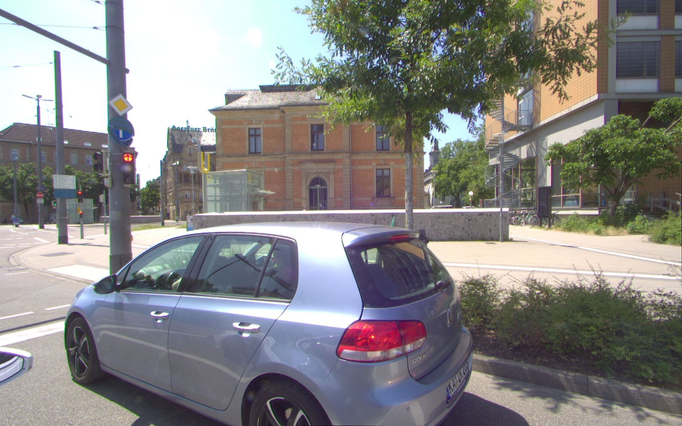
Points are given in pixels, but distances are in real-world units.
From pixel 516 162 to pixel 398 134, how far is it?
27819mm

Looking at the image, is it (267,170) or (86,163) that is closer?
(267,170)

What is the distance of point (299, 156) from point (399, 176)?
376 inches

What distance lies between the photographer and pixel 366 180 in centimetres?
3325

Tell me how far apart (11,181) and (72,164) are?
1544cm

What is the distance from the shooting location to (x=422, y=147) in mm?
5726

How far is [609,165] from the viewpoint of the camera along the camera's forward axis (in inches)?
746

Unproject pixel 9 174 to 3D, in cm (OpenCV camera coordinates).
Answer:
(-5680, -749, 5968)

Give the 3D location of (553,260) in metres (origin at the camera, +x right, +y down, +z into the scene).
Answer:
(5.74, 1.06, 9.43)

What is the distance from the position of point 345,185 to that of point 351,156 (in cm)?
292

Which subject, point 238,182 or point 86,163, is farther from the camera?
point 86,163

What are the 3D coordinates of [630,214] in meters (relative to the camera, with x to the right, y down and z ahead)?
(15.80, -0.24, 19.07)

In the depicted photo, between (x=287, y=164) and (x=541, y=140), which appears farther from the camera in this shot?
(x=287, y=164)

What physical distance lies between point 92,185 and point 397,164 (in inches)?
2650

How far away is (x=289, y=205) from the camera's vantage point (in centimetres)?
3284

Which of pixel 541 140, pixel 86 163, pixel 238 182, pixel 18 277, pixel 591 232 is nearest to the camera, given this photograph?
pixel 18 277

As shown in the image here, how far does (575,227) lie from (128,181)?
20.8m

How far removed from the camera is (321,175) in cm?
3266

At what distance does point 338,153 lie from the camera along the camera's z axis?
32384mm

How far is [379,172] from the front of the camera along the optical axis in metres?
35.2

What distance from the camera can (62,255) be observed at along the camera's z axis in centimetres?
1402

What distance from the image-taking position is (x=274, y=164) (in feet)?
110

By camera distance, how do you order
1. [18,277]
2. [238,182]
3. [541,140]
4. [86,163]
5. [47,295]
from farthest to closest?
[86,163]
[541,140]
[238,182]
[18,277]
[47,295]
